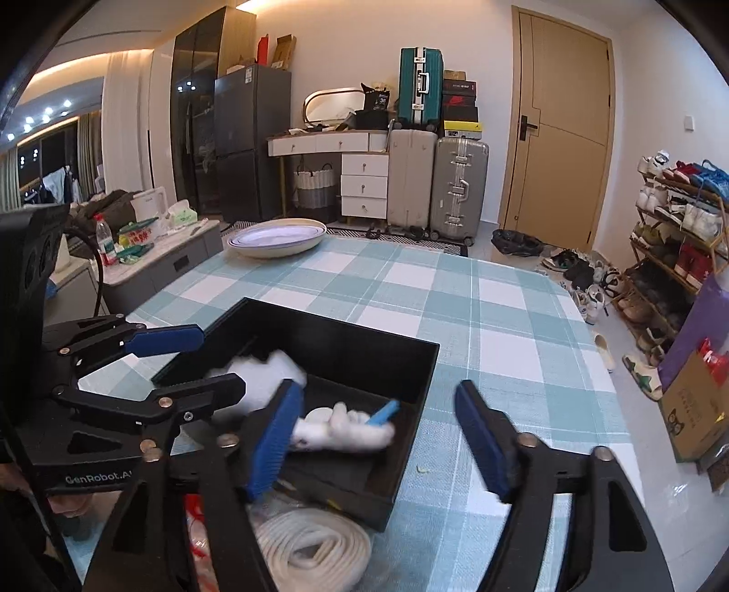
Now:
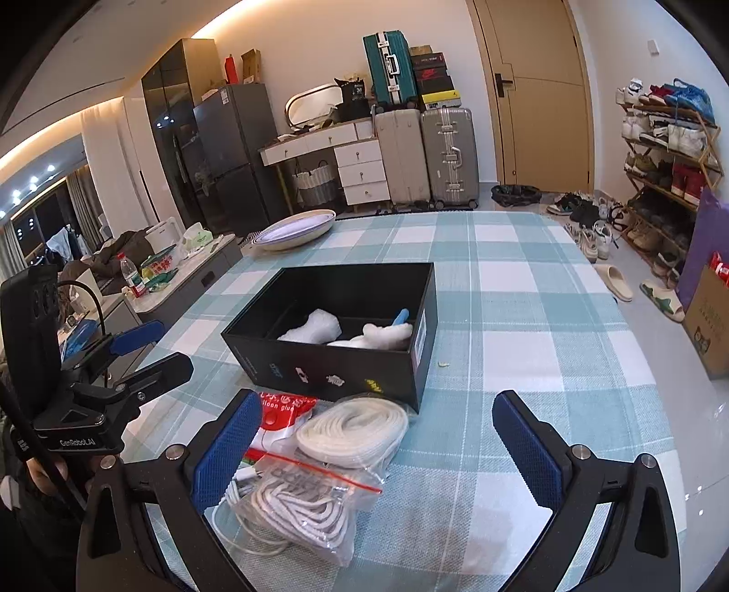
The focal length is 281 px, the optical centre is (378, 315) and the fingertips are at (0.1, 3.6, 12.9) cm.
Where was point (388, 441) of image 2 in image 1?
[344, 586]
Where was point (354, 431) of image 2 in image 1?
[303, 571]
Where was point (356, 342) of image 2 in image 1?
[320, 428]
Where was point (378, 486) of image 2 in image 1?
out of view
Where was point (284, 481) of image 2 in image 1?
out of view
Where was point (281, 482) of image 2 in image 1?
out of view
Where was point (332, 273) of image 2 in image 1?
[306, 318]
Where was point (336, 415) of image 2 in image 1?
[284, 535]
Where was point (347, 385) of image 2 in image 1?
[303, 493]
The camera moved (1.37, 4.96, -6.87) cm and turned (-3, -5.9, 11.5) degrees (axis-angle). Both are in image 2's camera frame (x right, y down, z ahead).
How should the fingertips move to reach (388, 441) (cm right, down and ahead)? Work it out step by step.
Same point in image 1: (344, 586)
Lens distortion: too large to triangulate
Depth by eye: about 16.7 cm
Right of the camera: about 0.6 cm
Down from the camera: about 8.1 cm
Offset = (right, down, depth) - fingertips = (0.6, 8.1, 16.7) - (0.1, 3.6, 12.9) = (0.5, 4.5, 3.8) cm
Between the fingers? no
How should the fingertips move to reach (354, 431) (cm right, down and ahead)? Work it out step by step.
Same point in image 1: (303, 571)
Lens distortion: too large to triangulate
Depth by eye: about 16.4 cm
Right of the camera: about -1.5 cm
Down from the camera: about 7.2 cm
Offset = (right, down, depth) - fingertips = (-1.5, 7.2, 16.4) - (0.1, 3.6, 12.9) = (-1.6, 3.6, 3.5) cm
Between the fingers? no
